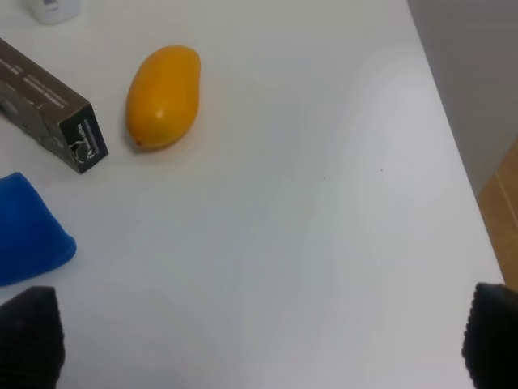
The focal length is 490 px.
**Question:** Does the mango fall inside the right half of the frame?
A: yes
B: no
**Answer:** B

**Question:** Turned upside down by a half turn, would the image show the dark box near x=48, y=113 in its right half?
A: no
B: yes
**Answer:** B

